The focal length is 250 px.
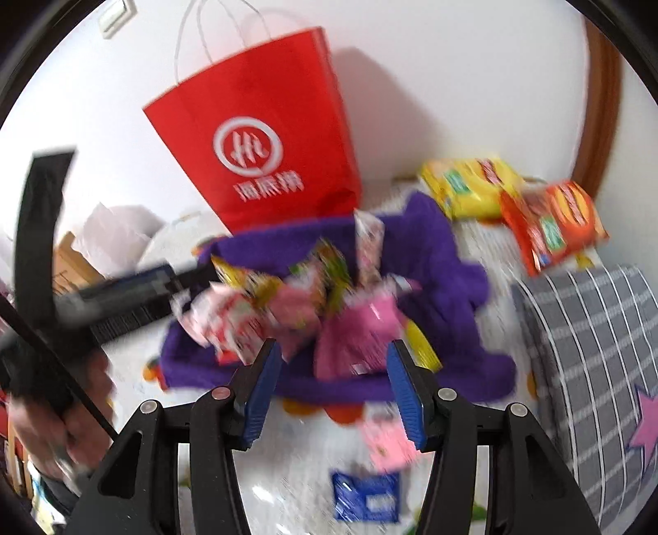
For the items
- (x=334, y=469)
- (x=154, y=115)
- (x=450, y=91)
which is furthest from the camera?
(x=450, y=91)

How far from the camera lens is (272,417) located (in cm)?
22.2

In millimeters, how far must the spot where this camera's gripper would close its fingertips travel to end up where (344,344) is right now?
98

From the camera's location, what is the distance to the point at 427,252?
0.275 meters

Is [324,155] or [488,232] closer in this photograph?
[324,155]

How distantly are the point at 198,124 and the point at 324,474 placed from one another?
1.286ft

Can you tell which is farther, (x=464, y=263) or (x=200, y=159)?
(x=200, y=159)

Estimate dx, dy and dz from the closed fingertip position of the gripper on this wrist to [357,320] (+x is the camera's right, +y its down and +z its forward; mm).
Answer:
(18, -3, 82)

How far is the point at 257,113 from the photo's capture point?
0.728 feet

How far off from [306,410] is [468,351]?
0.159 meters

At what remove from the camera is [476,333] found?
0.194m

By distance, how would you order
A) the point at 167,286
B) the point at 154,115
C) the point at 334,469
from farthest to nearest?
the point at 154,115
the point at 334,469
the point at 167,286

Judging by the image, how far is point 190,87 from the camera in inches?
7.09

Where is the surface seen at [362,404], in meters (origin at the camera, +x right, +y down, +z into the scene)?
(0.026, 0.113, 0.213)

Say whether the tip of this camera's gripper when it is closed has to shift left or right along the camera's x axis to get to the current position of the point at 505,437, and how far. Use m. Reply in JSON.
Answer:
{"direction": "right", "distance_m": 0.049}

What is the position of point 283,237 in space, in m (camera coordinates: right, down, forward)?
(-0.069, -0.060, 0.339)

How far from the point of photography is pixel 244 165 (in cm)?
28.3

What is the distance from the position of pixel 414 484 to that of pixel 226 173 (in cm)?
40.6

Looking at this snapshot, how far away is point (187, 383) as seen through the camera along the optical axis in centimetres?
24.9

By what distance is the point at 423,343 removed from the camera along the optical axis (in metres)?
0.196

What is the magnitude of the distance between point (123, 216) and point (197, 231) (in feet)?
0.879

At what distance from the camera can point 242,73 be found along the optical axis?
0.179 metres

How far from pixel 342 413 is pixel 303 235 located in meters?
0.226

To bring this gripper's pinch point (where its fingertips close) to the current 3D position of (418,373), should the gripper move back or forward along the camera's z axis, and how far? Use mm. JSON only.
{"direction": "back", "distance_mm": 47}

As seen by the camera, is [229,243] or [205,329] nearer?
[205,329]

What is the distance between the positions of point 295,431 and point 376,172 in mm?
409

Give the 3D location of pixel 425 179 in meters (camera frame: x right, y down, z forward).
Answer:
(0.139, -0.155, 0.346)
